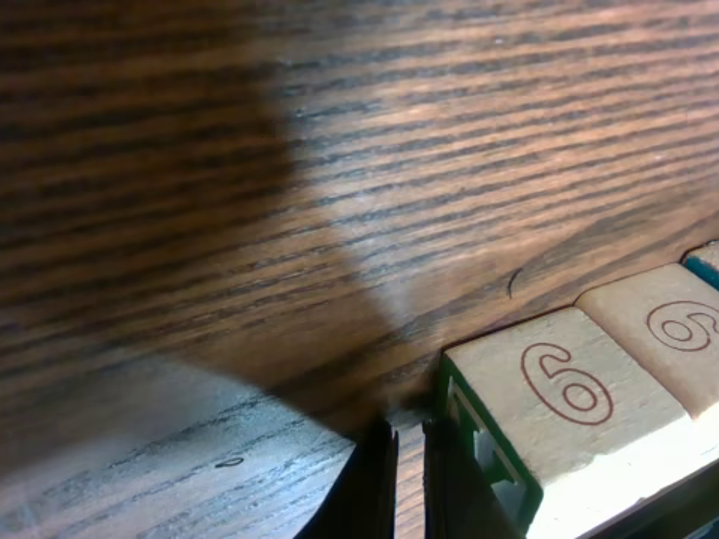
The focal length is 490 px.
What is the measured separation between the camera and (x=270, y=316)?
68 millimetres

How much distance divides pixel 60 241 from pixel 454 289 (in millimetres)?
53

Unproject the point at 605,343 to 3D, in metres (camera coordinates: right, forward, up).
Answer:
(0.046, 0.086, -0.014)

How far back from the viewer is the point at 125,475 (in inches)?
2.98

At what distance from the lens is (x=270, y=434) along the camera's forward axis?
0.083 meters

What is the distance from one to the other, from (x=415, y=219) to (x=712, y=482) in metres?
0.268

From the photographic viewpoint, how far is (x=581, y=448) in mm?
71

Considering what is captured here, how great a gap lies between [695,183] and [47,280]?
0.103 m

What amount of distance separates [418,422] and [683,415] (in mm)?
48

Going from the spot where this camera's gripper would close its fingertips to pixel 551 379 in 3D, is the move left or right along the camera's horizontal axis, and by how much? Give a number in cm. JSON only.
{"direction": "right", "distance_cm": 2.6}

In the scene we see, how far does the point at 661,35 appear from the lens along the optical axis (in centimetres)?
6.3

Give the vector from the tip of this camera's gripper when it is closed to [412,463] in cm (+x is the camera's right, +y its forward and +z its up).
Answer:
(0.5, 1.4, -1.0)

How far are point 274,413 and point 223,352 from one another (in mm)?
18

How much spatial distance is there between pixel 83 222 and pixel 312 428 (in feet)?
0.172

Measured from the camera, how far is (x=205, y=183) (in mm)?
53

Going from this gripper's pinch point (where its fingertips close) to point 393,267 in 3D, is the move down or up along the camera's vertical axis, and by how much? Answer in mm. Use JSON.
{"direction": "up", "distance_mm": 34}

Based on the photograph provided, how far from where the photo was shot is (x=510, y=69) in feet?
0.190

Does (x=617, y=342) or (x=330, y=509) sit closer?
(x=330, y=509)

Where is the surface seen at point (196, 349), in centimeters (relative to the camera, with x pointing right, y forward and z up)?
(-2.1, 6.7, -1.1)

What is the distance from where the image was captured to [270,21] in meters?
0.046

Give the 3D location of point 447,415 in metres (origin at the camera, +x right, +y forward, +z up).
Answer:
(0.017, 0.092, -0.028)

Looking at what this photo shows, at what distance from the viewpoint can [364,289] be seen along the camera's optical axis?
7.1 centimetres

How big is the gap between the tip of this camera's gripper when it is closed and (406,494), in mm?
30

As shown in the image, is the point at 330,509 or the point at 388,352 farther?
the point at 388,352
